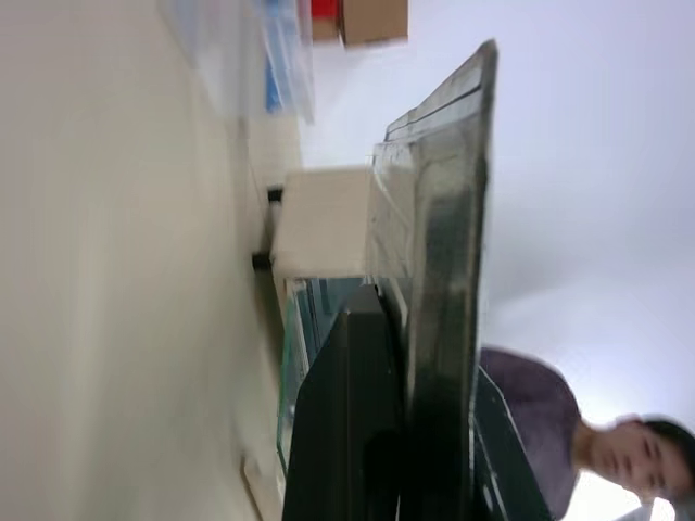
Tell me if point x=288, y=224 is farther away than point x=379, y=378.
Yes
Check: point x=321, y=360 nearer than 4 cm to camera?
No
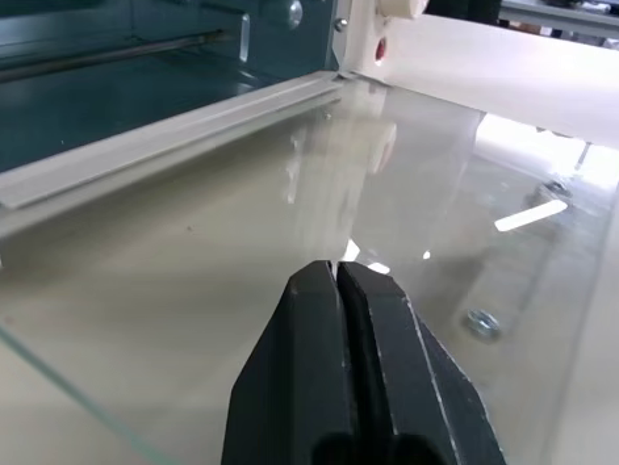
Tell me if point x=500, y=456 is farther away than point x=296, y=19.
No
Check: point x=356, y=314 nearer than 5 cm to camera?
No
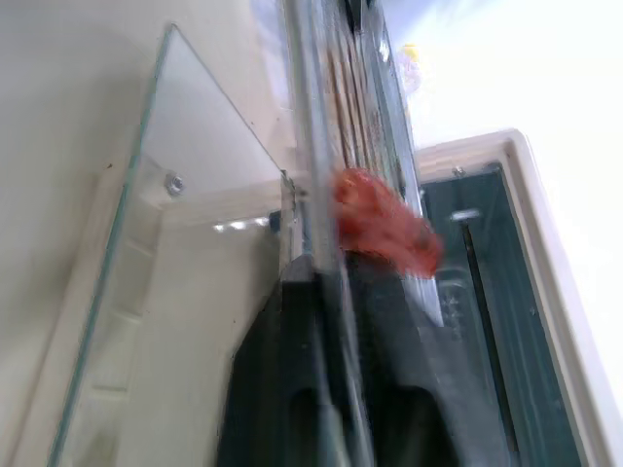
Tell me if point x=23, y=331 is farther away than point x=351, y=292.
Yes
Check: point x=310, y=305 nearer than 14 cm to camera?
Yes
